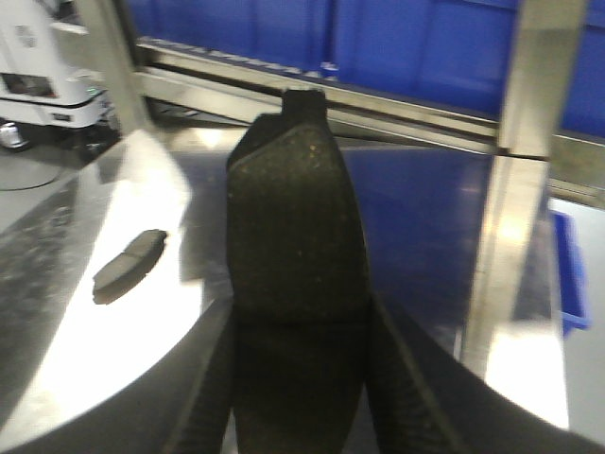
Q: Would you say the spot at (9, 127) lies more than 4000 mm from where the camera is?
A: no
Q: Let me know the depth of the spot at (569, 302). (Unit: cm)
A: Looks like 102.8 cm.
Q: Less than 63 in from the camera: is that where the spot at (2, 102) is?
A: no
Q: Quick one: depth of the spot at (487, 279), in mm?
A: The depth is 448 mm.
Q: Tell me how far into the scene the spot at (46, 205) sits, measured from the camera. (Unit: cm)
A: 59.9 cm.
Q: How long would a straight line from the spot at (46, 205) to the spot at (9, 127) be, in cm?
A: Estimated: 219.6 cm.
